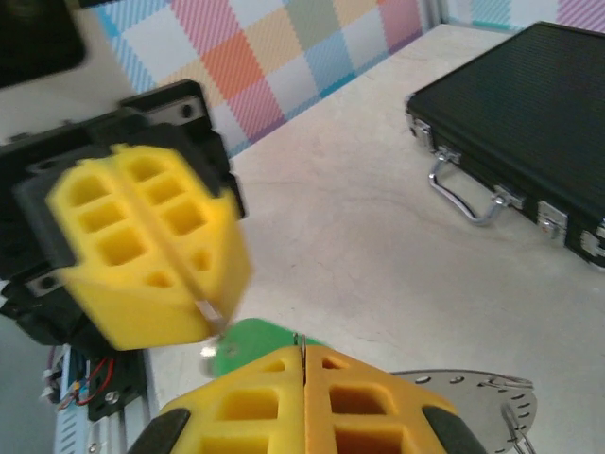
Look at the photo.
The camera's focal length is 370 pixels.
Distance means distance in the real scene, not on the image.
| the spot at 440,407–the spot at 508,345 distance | 282 mm. |
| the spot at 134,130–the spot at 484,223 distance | 354 mm. |
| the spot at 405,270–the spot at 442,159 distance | 141 mm. |
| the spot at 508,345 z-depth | 297 mm. |
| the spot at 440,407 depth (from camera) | 63 mm. |
